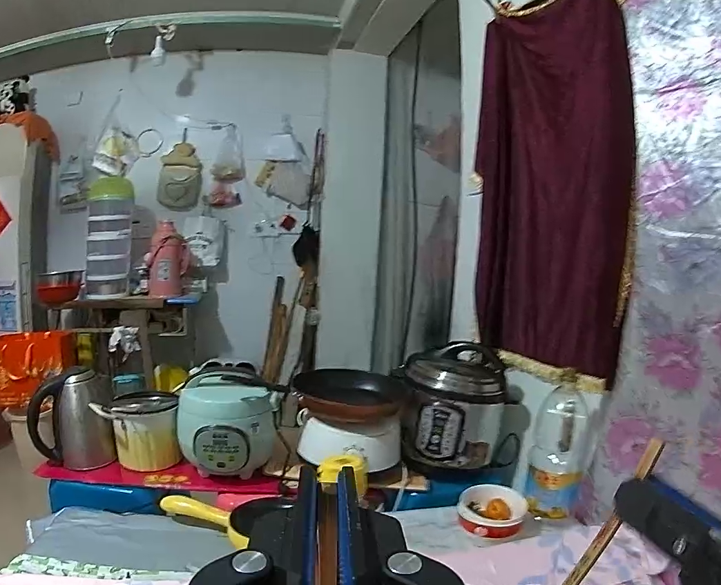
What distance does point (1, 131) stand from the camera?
1552mm

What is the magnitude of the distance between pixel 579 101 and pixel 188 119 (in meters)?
2.055

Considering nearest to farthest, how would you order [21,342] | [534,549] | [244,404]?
1. [534,549]
2. [244,404]
3. [21,342]

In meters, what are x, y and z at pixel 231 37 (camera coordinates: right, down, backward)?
(-0.657, -1.452, -1.974)

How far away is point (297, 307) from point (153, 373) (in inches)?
33.77

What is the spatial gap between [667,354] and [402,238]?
1799 mm

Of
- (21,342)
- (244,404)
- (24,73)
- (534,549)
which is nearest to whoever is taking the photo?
(534,549)

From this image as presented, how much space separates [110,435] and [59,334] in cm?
105.8

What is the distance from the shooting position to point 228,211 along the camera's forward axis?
7.329 ft

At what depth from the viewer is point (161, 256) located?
72.05 inches

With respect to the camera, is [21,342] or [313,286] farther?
[313,286]

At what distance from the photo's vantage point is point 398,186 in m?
2.261

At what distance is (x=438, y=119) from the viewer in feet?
7.547

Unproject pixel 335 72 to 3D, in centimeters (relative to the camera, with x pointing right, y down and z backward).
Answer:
(-11.3, -123.0, -213.1)

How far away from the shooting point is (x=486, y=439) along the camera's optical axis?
87.8 cm

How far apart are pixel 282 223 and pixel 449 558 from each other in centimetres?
203.0

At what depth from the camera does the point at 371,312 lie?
2273mm

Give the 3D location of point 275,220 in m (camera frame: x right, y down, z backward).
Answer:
(-0.458, -0.407, -2.301)

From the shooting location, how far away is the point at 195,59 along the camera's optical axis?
2110 millimetres

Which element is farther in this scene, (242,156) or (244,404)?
(242,156)

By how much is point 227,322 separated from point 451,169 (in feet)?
5.057

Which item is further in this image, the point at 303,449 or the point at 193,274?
the point at 193,274

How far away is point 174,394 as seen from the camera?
85.8 cm
